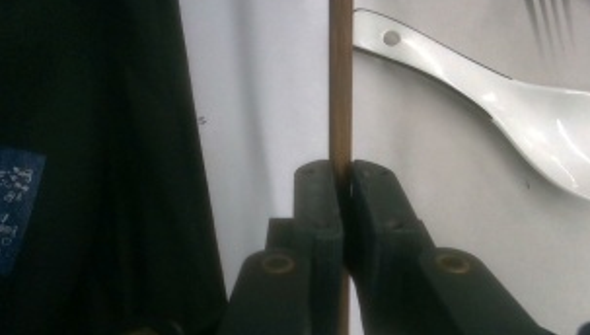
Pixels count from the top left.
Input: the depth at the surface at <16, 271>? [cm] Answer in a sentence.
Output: Seen from the camera, the surface at <16, 271> lies at a depth of 17.2 centimeters.
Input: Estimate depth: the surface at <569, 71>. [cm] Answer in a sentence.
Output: From the viewpoint of this photo, the surface at <569, 71> is 17.8 centimeters away.
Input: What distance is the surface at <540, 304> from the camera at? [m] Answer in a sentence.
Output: From where the picture was taken, the surface at <540, 304> is about 0.172 meters away.
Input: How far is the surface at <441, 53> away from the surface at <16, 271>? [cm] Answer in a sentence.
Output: The real-world distance between the surface at <441, 53> and the surface at <16, 271> is approximately 19.0 centimeters.
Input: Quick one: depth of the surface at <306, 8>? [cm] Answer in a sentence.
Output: The surface at <306, 8> has a depth from the camera of 17.0 centimeters.
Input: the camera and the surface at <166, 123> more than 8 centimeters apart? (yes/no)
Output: Yes.
